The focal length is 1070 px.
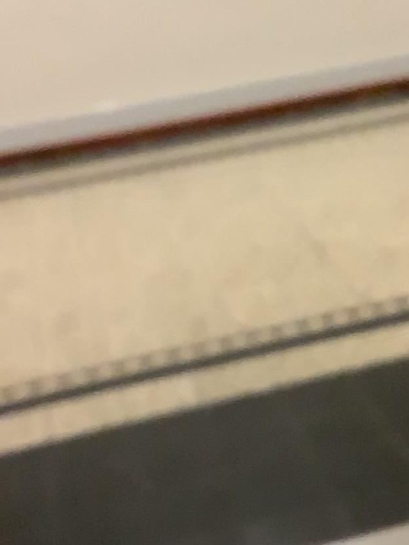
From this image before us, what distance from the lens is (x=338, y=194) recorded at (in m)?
4.39

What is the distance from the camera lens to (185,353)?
321 cm

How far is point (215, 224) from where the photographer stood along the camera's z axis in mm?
4305

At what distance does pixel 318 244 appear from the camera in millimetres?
3895

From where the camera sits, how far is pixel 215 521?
7.72 ft

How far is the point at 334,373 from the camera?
9.61 feet

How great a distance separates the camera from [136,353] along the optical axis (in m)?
3.26

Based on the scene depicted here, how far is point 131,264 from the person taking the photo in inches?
158

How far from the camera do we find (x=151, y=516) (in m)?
2.42
